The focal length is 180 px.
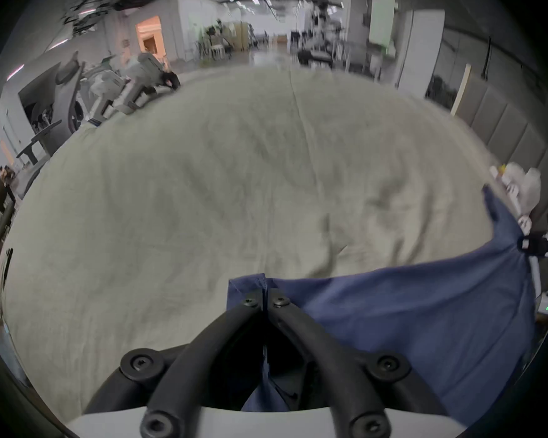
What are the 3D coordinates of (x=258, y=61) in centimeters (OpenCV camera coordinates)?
(-30.6, -370.5, 305.4)

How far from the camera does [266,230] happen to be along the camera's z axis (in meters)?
0.15

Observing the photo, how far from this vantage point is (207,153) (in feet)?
0.67

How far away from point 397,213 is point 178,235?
0.22m

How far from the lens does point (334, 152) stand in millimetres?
213

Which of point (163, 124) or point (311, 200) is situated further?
point (163, 124)

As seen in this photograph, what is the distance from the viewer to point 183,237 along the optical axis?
141 millimetres

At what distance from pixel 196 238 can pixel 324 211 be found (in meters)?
0.12

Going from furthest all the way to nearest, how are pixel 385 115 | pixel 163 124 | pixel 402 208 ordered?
pixel 385 115
pixel 163 124
pixel 402 208

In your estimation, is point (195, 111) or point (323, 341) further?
point (195, 111)

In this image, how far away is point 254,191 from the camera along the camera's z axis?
171mm

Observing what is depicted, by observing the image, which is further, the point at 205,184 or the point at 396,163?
the point at 396,163

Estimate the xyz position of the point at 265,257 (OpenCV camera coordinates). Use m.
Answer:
(-0.007, 0.030, 0.136)

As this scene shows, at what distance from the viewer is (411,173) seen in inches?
8.10

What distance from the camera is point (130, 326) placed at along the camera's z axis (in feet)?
0.30

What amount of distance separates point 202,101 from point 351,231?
1.275ft

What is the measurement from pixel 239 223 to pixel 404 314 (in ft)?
0.54

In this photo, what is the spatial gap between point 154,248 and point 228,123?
215 millimetres

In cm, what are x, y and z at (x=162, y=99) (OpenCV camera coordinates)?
(-31.2, -33.8, 36.0)

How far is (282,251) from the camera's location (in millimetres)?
140

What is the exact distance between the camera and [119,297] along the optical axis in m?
0.10

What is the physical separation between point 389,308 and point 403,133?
34.4 centimetres

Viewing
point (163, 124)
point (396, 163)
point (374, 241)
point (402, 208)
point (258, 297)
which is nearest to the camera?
point (258, 297)
